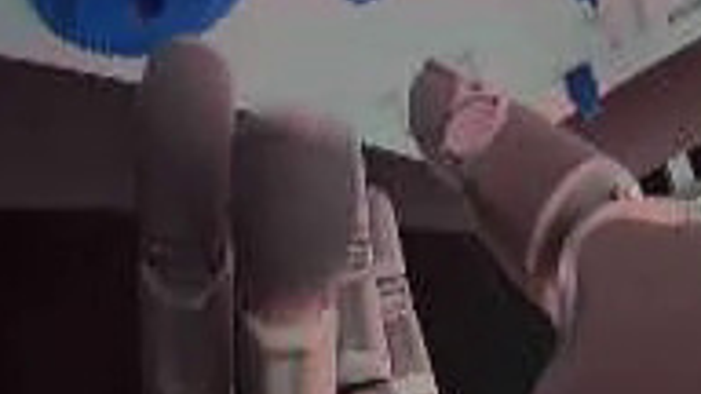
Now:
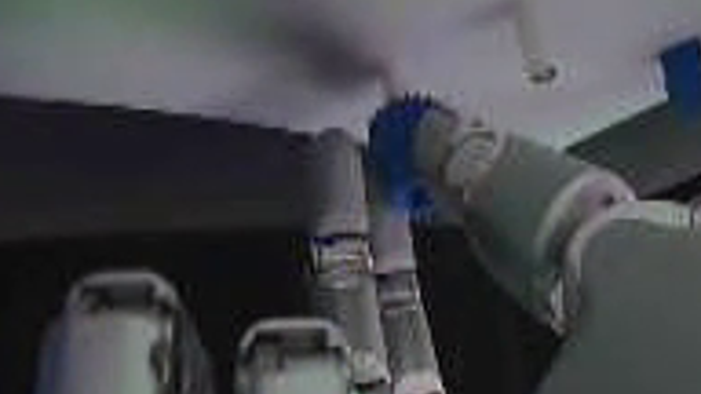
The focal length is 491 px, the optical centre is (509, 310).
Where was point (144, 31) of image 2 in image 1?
[271, 71]
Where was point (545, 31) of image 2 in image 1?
[484, 68]
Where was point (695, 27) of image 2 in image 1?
[584, 55]
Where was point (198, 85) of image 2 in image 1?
[288, 105]
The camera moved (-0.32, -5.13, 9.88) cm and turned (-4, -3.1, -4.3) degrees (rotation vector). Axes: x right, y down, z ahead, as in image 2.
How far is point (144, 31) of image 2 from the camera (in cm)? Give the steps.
In image 1: (271, 71)
Lens distortion: too large to triangulate
Estimated depth ≈ 8.3 cm
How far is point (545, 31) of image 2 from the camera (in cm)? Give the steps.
In image 1: (484, 68)
Lens distortion: too large to triangulate
Estimated depth ≈ 15.4 cm
